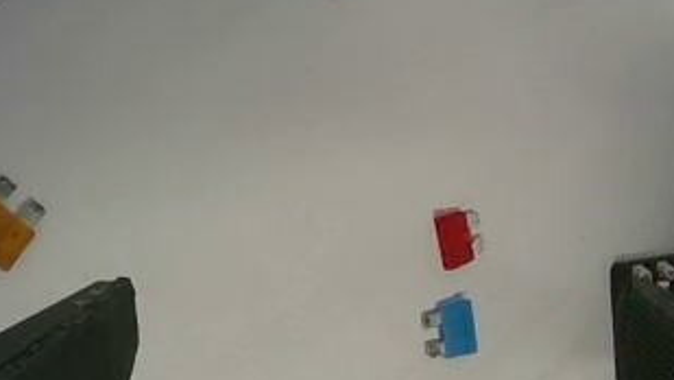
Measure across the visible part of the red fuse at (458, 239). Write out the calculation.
Physical size ~ 1.9 cm
Edge pixels: (455, 210), (462, 265)
Apparent size = sqrt((462 - 455)**2 + (265 - 210)**2) = 55 px
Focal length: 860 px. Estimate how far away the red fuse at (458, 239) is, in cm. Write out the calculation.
Depth = focal length * physical size / apparent size = 860 * 1.9 / 55 = 29.7 cm
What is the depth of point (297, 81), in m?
0.267
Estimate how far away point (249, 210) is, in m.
0.256
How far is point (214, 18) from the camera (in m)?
0.252
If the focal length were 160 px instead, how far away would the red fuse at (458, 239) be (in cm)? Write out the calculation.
Depth = focal length * physical size / apparent size = 160 * 1.9 / 55 = 5.5 cm
